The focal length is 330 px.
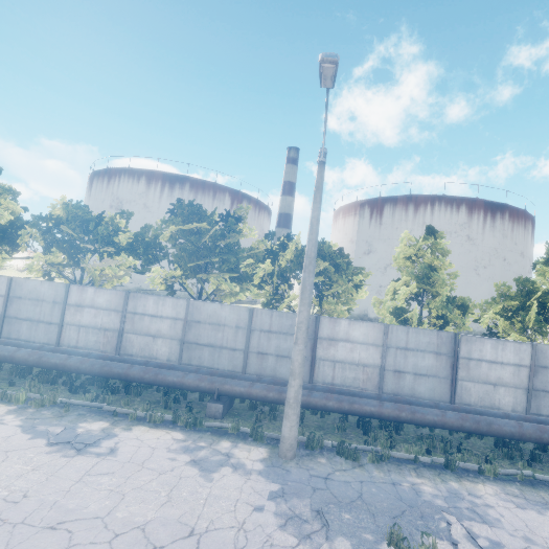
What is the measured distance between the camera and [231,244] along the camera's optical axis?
16449 millimetres

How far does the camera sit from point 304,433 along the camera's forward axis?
11163 mm

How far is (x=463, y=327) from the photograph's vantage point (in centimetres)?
1553

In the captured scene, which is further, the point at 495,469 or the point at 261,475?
the point at 495,469

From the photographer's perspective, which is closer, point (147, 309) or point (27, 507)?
point (27, 507)

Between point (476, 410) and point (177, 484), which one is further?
point (476, 410)

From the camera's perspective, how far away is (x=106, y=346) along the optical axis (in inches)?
618

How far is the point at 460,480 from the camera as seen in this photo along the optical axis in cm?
906

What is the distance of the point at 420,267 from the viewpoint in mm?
15432

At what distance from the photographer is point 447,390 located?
44.1 ft

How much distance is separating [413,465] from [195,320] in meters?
9.92

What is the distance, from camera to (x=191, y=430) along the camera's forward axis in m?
10.6

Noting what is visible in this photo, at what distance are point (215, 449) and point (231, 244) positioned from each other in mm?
9352

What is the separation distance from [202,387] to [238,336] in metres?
3.30

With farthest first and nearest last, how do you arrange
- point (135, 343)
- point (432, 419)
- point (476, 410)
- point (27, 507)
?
point (135, 343) → point (476, 410) → point (432, 419) → point (27, 507)

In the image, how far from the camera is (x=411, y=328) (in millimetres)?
13819

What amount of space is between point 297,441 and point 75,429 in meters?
6.33

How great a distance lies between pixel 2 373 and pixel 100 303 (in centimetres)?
425

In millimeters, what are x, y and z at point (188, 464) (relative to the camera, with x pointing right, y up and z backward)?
(-2102, -4736, -8640)

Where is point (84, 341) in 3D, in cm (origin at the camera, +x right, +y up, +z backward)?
(-855, -302, -1586)

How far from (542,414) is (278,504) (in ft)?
39.3

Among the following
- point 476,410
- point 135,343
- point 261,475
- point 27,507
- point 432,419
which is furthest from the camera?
point 135,343

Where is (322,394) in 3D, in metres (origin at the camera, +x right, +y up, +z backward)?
(1.66, -4.08, -11.38)
